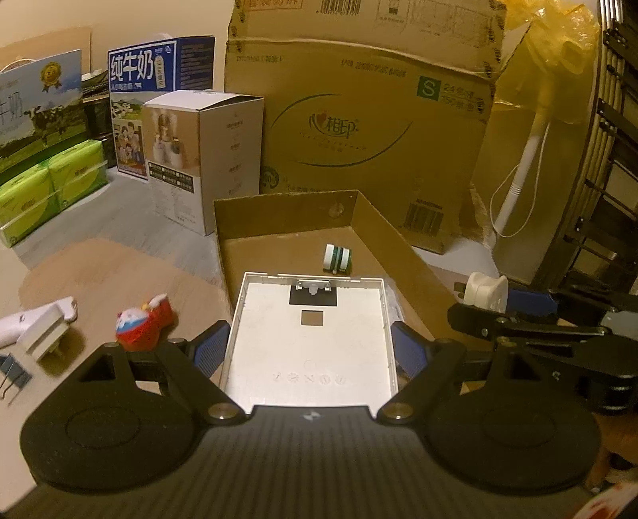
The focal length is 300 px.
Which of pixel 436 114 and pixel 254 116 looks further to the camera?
pixel 254 116

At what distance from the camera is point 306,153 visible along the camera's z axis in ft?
1.41

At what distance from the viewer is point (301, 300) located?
16.7 centimetres

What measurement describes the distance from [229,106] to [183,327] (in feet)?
0.90

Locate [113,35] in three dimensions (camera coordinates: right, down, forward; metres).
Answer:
(-1.066, -1.175, 1.003)

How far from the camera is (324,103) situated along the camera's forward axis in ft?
1.23

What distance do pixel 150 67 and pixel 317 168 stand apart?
0.34 m

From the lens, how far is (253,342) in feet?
0.48

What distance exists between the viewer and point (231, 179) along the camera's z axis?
410mm

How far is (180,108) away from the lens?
312 mm

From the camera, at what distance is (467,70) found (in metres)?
0.28

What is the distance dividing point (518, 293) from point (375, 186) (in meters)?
0.28

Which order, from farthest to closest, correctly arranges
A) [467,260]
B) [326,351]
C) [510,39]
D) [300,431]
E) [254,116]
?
[467,260], [254,116], [510,39], [326,351], [300,431]

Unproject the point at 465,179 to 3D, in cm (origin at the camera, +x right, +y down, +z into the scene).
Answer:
(21.1, -10.2, 36.1)

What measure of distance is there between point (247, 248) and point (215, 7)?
1110mm

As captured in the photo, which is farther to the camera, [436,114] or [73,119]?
[73,119]

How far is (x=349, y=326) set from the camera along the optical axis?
155mm

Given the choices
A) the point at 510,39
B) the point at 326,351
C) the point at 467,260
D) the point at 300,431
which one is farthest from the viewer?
the point at 467,260

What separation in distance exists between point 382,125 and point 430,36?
0.14 meters

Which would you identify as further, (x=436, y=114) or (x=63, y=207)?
(x=63, y=207)

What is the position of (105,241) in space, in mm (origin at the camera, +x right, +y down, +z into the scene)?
(-306, -17, 369)

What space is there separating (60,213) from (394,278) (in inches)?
23.12

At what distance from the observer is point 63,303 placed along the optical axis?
260 mm
